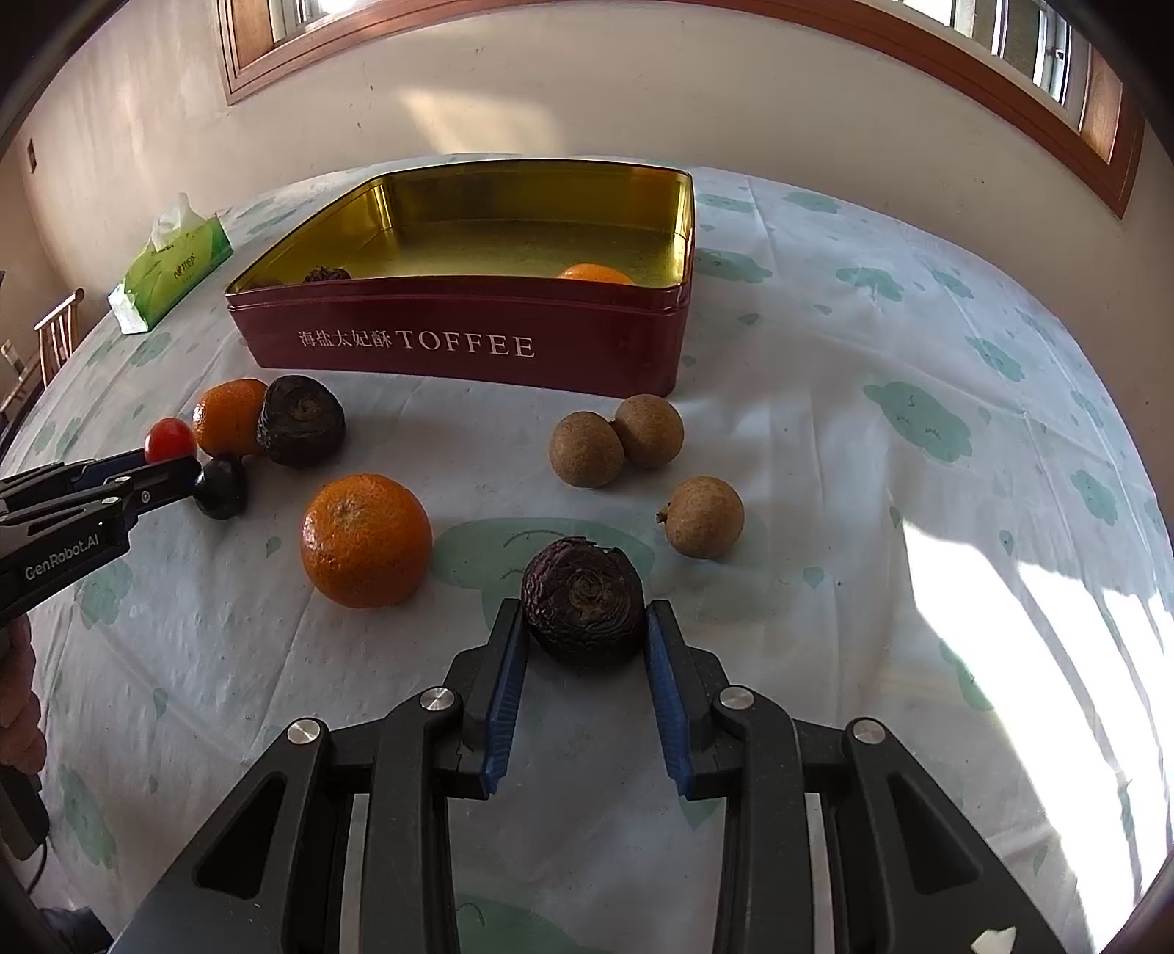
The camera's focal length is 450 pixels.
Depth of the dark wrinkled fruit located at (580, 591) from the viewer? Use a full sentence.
The z-distance from the camera to the dark wrinkled fruit located at (580, 591) is 11 cm.
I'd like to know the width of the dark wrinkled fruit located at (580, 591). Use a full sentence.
The real-world width of the dark wrinkled fruit located at (580, 591) is close to 3 cm.
